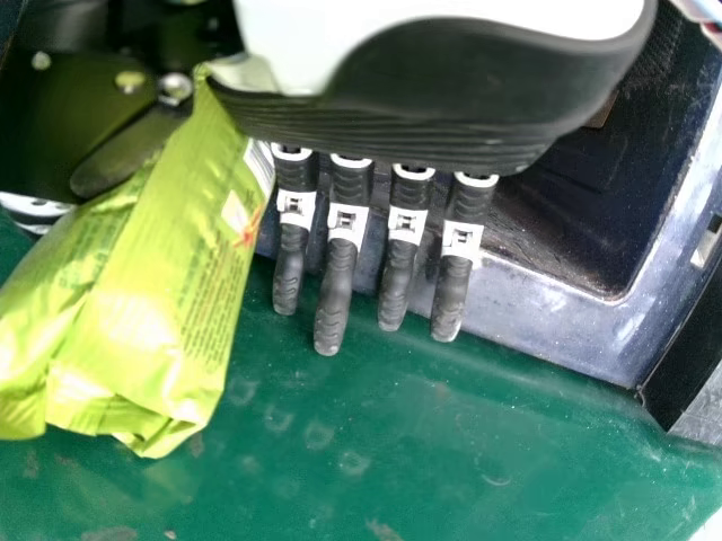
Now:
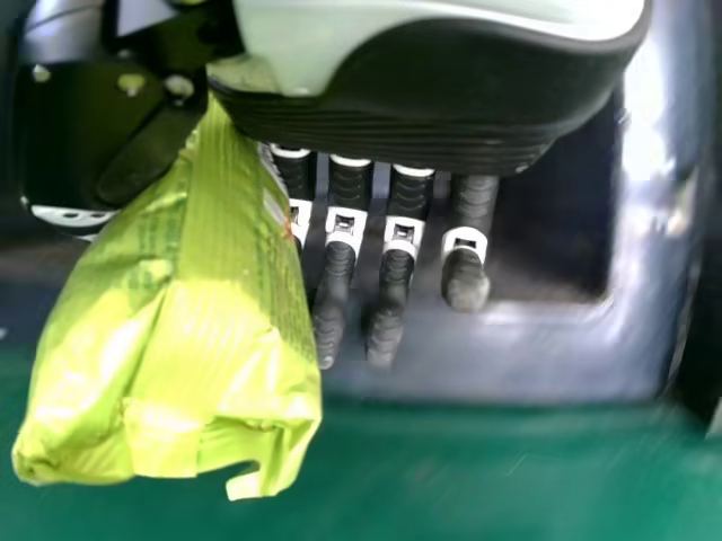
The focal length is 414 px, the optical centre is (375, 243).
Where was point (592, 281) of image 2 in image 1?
[615, 278]
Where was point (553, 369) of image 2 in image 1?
[558, 336]
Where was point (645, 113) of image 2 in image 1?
[713, 161]
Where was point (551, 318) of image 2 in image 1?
[573, 294]
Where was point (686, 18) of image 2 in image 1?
out of view
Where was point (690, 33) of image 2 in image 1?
out of view
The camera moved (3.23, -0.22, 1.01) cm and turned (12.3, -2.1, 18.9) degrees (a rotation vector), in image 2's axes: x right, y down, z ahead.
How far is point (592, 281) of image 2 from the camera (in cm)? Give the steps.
Same point in image 1: (615, 278)
Lens distortion: too large to triangulate
Depth by eye: about 14.0 cm
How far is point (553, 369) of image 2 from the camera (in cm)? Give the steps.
Same point in image 1: (558, 336)
Lens distortion: too large to triangulate
Depth by eye: about 14.3 cm
